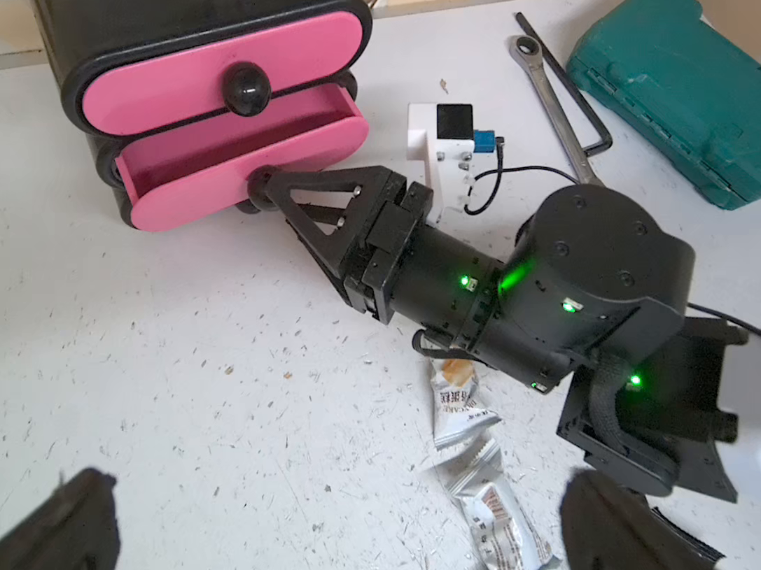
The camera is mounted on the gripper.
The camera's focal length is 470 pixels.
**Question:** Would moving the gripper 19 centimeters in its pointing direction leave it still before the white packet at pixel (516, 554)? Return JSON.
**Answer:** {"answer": false}

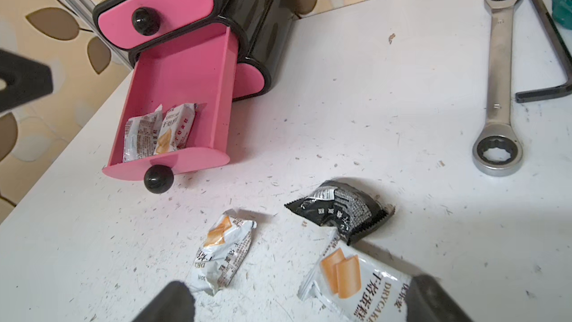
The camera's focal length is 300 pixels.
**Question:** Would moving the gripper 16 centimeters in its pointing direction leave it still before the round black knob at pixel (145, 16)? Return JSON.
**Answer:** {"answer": true}

